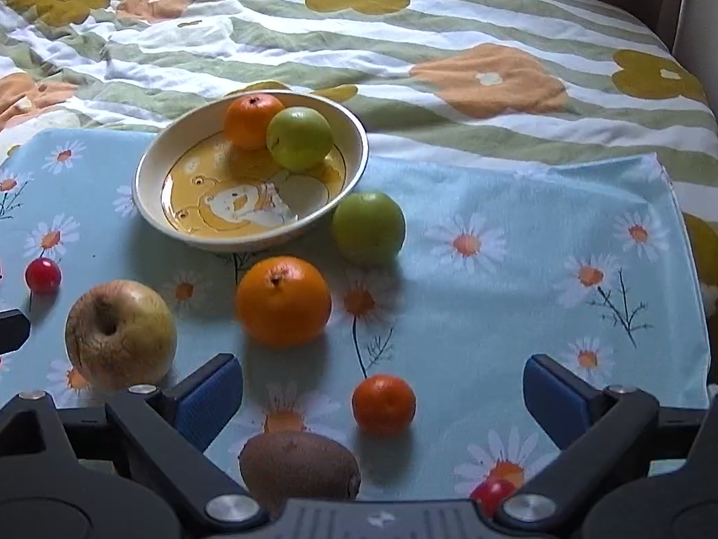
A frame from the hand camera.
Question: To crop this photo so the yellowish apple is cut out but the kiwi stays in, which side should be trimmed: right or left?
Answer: Left.

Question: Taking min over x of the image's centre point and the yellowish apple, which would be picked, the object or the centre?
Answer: The object.

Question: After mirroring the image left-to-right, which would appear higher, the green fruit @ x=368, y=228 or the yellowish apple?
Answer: The green fruit.

